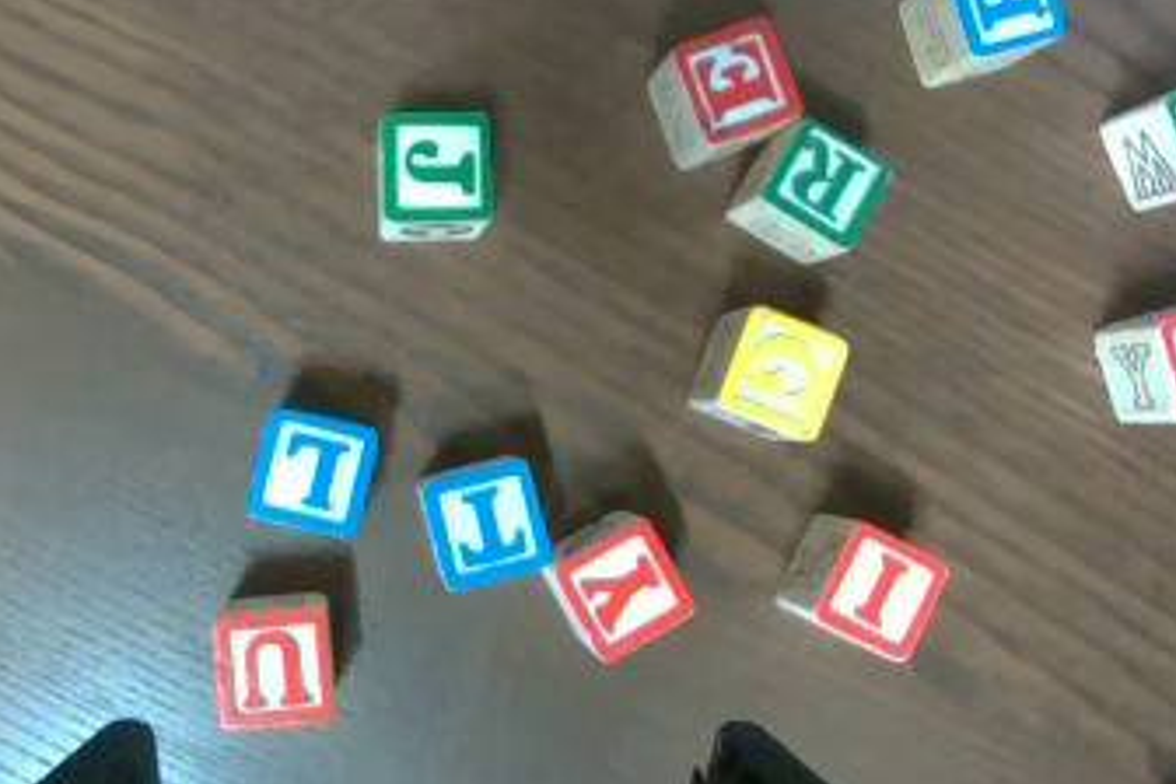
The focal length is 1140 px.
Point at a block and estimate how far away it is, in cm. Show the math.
Location: (768, 383)
Edges: (709, 350), (829, 398)
Size in pixels = √((829 - 709)² + (398 - 350)²) = 129 px
Actual size ≈ 3.5 cm
Distance from the camera = focal length × actual size / size in pixels = 1140 × 3.5 / 129 = 30.9 cm
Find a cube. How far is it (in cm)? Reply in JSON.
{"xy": [985, 12], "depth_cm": 32.3}
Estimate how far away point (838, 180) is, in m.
0.32
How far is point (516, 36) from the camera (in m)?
0.34
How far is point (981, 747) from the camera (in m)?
0.35
